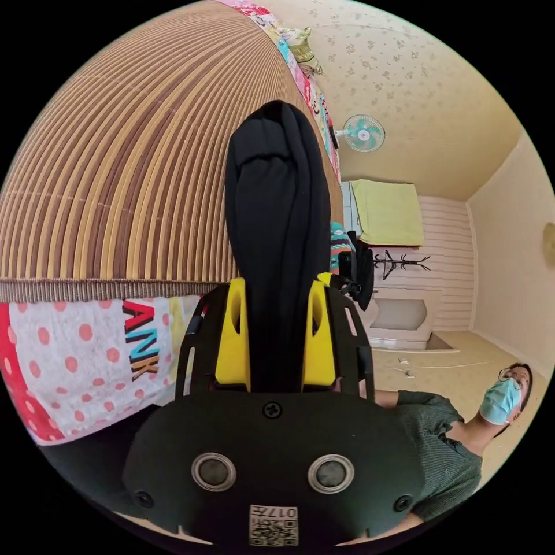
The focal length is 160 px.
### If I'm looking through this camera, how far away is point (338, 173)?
114.0 cm

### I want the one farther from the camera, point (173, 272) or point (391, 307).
point (391, 307)

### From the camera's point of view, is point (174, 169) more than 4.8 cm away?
yep

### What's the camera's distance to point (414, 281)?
191.9 cm

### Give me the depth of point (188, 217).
11.6 cm

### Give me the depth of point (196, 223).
12.5 cm

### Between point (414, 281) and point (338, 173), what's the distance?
190.7 cm

